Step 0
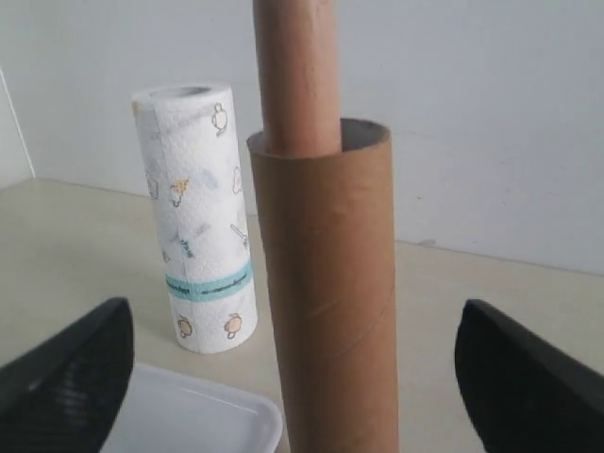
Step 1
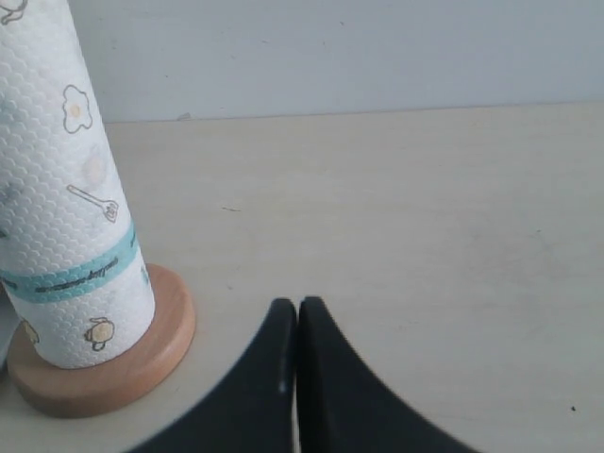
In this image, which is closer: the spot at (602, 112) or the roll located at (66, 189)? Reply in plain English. I'd say the roll located at (66, 189).
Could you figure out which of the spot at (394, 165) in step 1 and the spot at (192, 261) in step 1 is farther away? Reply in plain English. The spot at (394, 165) in step 1 is the more distant one.
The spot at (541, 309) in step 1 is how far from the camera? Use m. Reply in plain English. That's 0.342 meters.
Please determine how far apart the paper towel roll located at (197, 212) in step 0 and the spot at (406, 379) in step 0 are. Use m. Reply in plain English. Straight line: 0.227 meters.
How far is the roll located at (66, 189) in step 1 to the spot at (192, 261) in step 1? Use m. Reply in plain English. It's about 0.192 meters.
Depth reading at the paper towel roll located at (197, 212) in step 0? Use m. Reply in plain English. The depth is 0.392 meters.
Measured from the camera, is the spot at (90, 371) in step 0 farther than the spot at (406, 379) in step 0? no
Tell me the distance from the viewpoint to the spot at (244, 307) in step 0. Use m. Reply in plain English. Around 0.449 meters.
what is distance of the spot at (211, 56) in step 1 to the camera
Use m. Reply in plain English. Looks like 0.631 meters.
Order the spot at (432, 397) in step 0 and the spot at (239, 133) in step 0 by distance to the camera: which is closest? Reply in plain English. The spot at (432, 397) in step 0 sits closer.
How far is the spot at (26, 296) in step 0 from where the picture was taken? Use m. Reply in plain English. 0.565 meters from the camera.
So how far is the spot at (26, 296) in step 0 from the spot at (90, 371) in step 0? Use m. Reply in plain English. About 0.566 meters apart.
